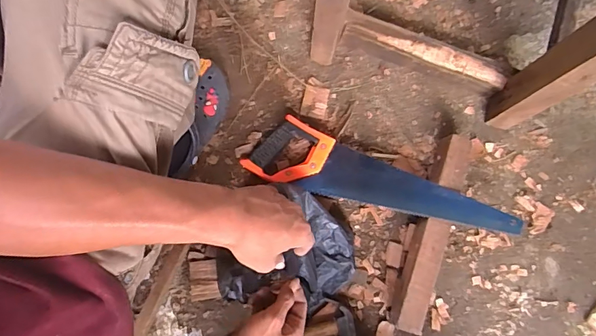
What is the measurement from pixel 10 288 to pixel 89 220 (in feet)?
0.24

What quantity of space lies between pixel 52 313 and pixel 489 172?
2.223 ft

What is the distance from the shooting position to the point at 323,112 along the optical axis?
74.5 cm

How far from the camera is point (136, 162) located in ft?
1.09

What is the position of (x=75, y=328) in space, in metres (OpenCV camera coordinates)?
(-0.165, 0.119, 0.307)

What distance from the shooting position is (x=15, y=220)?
0.25m

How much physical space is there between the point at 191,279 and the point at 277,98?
0.34 m

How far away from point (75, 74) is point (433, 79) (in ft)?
2.07

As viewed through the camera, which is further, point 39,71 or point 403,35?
point 403,35

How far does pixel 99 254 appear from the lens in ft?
1.09

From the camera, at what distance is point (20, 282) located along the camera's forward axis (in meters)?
0.29

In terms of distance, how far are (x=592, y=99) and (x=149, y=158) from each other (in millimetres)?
789

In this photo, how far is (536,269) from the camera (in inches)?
27.96

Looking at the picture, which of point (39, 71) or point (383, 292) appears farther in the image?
point (383, 292)

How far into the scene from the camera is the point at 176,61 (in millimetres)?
335

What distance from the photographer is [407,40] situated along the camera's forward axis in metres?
0.71

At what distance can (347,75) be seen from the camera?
2.502ft

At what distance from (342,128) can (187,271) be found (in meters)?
0.36

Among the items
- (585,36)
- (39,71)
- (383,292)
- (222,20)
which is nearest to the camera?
(39,71)

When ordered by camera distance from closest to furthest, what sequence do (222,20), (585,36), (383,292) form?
(585,36), (383,292), (222,20)

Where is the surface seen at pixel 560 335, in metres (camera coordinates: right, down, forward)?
(0.414, 0.265, 0.693)

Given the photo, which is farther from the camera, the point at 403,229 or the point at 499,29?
the point at 499,29

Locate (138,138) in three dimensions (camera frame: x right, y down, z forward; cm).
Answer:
(-12.9, -2.4, 33.3)
